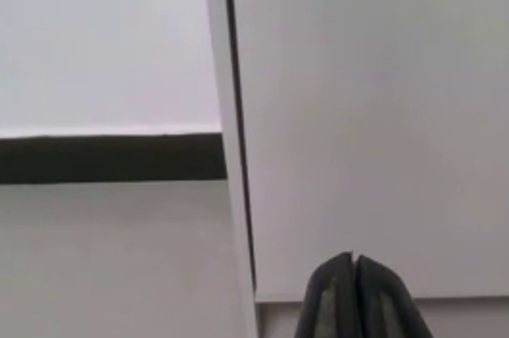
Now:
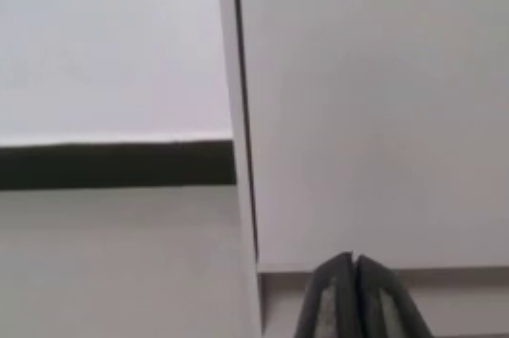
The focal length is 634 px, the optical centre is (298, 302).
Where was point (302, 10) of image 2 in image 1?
[309, 22]
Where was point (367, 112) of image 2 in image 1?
[384, 136]
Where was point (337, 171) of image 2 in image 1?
[345, 199]
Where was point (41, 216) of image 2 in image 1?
[17, 215]
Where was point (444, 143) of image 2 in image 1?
[472, 169]
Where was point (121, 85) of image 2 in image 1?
[102, 74]
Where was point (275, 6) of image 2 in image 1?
[276, 17]
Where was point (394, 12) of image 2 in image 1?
[422, 24]
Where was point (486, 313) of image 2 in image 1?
[503, 334]
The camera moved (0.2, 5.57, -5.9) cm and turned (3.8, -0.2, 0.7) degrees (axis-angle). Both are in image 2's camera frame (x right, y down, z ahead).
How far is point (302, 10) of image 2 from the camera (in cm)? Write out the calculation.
Match in image 1: (309, 22)
Lens distortion: small
Corrected for the turn = (309, 22) rotated by (-3.8, 0.2, -0.7) degrees = (308, 71)
Parallax in y = 71 - 10 = 61 px
Pixels from centre = 71 - 302 = -231 px
Depth = (focal length × move down - pixels from centre × move ahead) / parallax = (634 × 5.57 - (-231) × (-5.9)) / 61 = (3531.38 - 1362.9) / 61 = 2168.48 / 61 = 35.5 cm
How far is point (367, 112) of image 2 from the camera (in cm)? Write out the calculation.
Match in image 1: (384, 136)
Lens distortion: small
Corrected for the turn = (384, 136) rotated by (-3.8, 0.2, -0.7) degrees = (383, 179)
Parallax in y = 179 - 112 = 67 px
Pixels from centre = 179 - 302 = -123 px
Depth = (focal length × move down - pixels from centre × move ahead) / parallax = (634 × 5.57 - (-123) × (-5.9)) / 67 = (3531.38 - 725.7) / 67 = 2805.68 / 67 = 41.9 cm
